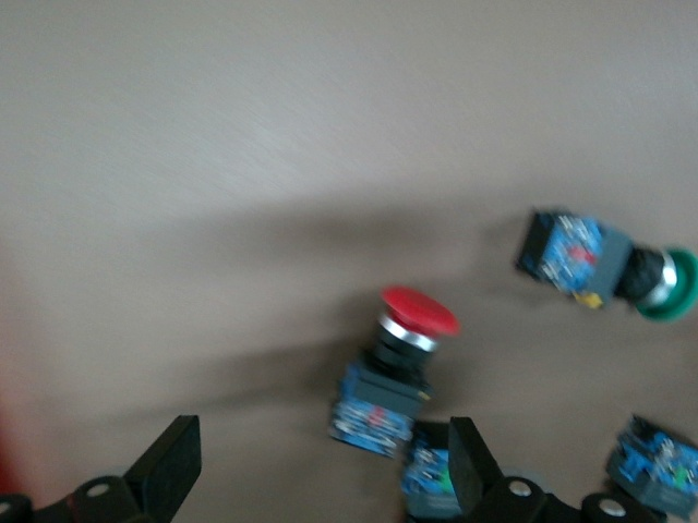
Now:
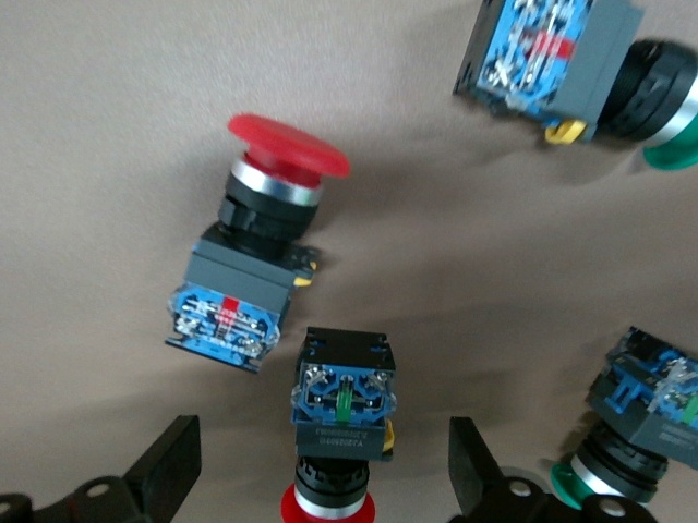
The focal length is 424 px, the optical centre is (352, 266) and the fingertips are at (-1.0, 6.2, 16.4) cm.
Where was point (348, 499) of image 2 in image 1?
out of view
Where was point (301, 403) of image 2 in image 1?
[418, 478]
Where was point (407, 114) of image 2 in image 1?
[481, 278]
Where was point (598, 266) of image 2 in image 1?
[608, 374]
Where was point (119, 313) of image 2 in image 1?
[287, 412]
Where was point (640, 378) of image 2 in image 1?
[643, 454]
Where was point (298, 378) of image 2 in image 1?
[412, 459]
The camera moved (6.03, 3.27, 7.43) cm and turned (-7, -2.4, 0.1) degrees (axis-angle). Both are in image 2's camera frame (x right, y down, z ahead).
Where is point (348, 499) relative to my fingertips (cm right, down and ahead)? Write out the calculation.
Match in image 1: out of view, so can't triangulate
Depth by eye ≈ 16.1 cm
Right of the camera ≈ -0.2 cm
Down from the camera ≈ 9.0 cm
Offset = (right, down, depth) − fingertips = (-0.2, 9.0, 16.1) − (-1.0, 6.2, 16.4) = (0.8, 2.8, -0.3) cm
Would closing now pinch that exact spot? no
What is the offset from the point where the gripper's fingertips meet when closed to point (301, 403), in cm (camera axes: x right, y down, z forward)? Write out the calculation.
Match in image 1: (418, 478)
Lens distortion: small
Corrected for the turn = (418, 478) rotated by (7, 2.4, -0.1) degrees = (433, 418)
Parallax in x = 433 − 301 = 132 px
Pixels from centre = 433 − 352 = 81 px
Depth = (focal length × move right − pixels from centre × move ahead) ÷ parallax = (424 × 6.03 − 81 × 7.43) ÷ 132 = (2556.72 − 601.83) ÷ 132 = 1954.89 ÷ 132 = 14.8 cm
Right of the camera = (x − centre x) × depth ÷ focal length = (301 − 352) × 14.8 ÷ 424 = -1.8 cm
Down from the camera = (y − centre y) × depth ÷ focal length = (403 − 266) × 14.8 ÷ 424 = 4.8 cm
Offset = (right, down, depth) − fingertips = (-1.8, 4.8, 14.8) − (-1.0, 6.2, 16.4) = (-0.8, -1.4, -1.6) cm
Would closing now pinch that exact spot? maybe
